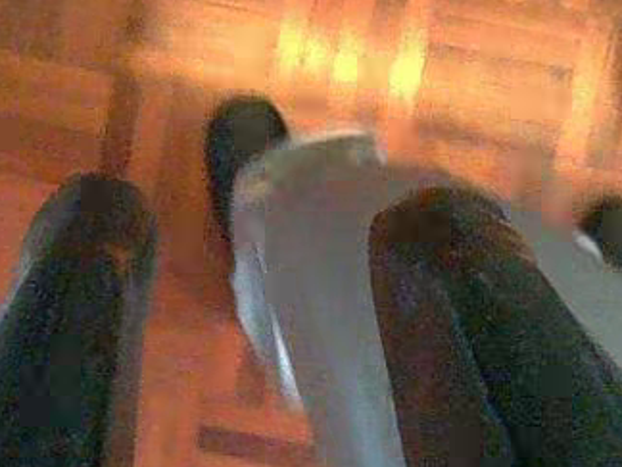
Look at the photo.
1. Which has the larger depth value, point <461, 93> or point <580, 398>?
point <461, 93>
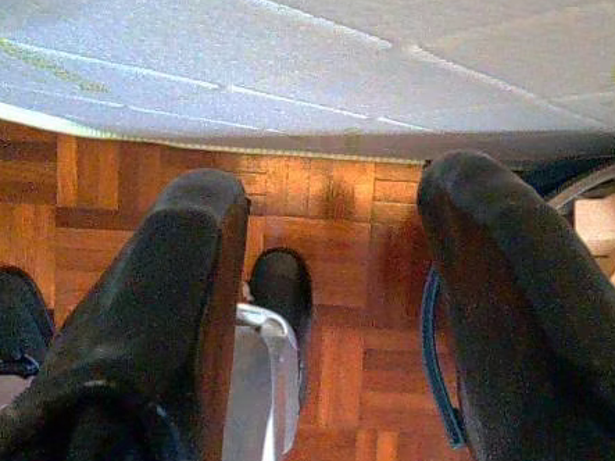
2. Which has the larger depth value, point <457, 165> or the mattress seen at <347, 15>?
the mattress seen at <347, 15>
